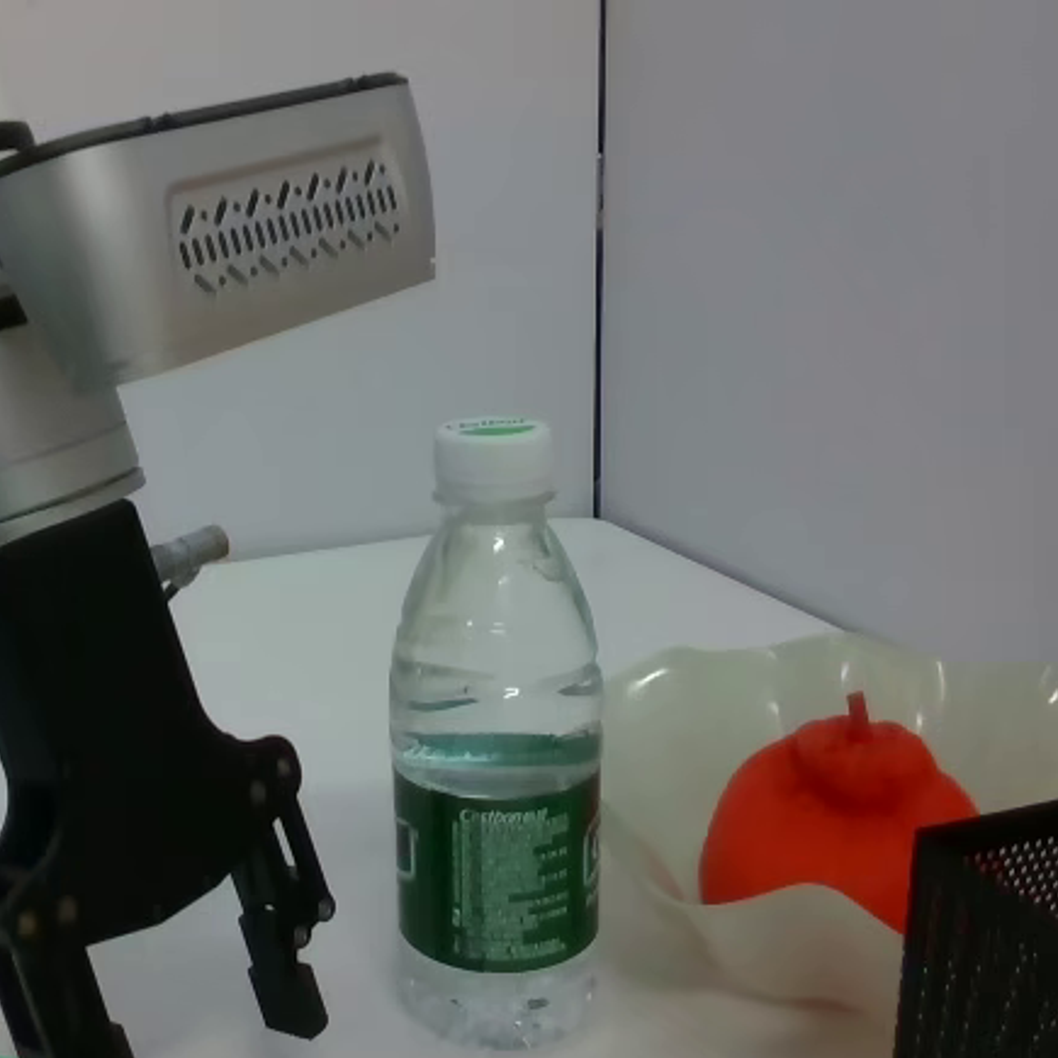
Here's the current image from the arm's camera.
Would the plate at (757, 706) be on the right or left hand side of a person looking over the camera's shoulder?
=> right
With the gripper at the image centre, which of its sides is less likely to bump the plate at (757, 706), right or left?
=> left
